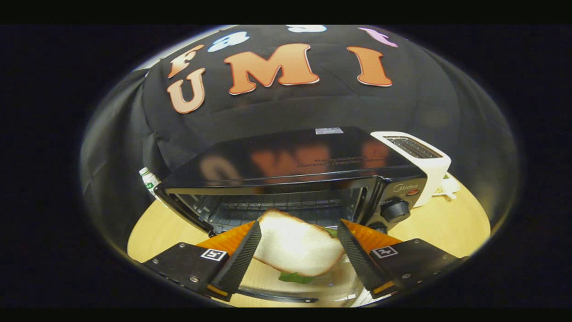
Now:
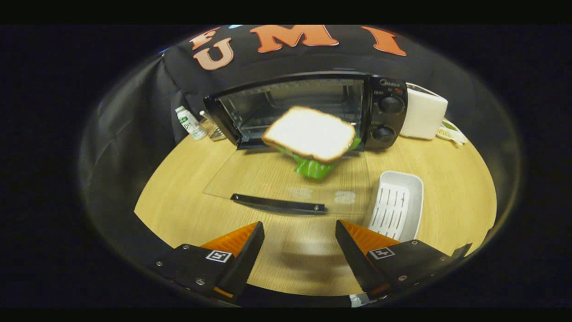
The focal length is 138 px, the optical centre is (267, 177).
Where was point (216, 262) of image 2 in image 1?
on the gripper
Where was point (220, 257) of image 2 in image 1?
on the gripper
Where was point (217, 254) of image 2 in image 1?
on the gripper
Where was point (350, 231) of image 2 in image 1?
on the gripper
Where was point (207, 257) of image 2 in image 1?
on the gripper
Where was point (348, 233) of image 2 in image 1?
on the gripper
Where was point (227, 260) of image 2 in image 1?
on the gripper
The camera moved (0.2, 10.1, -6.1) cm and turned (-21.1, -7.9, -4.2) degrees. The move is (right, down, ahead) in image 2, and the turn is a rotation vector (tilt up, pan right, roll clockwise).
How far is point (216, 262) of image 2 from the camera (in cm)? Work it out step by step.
In image 1: it moves with the camera, so can't triangulate
Estimated depth ≈ 6.2 cm
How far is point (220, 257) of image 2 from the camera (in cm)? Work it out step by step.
In image 1: it moves with the camera, so can't triangulate
Estimated depth ≈ 6.8 cm
